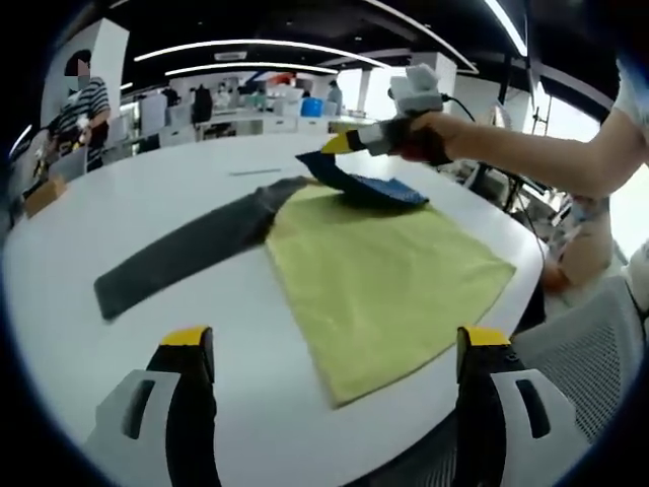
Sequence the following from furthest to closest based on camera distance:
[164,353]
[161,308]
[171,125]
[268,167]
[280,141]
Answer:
[171,125] > [280,141] > [268,167] > [161,308] > [164,353]

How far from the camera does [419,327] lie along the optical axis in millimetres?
198

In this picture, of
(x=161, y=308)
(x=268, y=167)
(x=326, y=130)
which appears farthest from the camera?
(x=326, y=130)

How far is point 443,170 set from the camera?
295.8 cm

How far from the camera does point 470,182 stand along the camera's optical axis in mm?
1840

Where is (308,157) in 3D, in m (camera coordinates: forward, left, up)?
(0.313, 0.039, 0.127)

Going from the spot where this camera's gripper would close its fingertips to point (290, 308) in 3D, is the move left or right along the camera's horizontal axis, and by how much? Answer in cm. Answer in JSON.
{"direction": "left", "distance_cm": 4.1}

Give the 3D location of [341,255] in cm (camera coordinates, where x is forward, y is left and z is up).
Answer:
(27.8, -1.0, -1.9)

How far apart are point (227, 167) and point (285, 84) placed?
246.82 inches

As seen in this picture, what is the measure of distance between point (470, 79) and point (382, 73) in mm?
2373

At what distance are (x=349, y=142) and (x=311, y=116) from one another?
2439 millimetres

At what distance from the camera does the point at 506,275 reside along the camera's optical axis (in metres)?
0.275

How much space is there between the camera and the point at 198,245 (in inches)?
9.95

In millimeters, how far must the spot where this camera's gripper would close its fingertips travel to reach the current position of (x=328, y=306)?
92

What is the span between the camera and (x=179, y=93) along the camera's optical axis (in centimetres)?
364.6

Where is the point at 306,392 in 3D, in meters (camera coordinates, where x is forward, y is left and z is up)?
(0.139, 0.021, -0.120)

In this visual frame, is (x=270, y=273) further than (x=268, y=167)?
No

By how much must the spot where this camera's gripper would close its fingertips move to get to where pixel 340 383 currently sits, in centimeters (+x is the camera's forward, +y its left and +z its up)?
(2.1, -0.8, -6.4)

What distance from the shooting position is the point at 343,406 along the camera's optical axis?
0.130 m

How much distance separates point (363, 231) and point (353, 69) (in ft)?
22.370

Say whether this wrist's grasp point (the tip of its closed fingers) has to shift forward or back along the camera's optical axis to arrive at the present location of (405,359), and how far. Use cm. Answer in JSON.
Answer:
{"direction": "forward", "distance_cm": 4.2}

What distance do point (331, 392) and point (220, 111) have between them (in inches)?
245.61

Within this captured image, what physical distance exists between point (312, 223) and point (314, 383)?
8.87 inches

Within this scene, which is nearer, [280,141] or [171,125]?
[280,141]

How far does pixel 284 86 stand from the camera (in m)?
4.943

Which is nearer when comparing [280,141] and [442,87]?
[280,141]

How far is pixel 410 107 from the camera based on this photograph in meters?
0.238
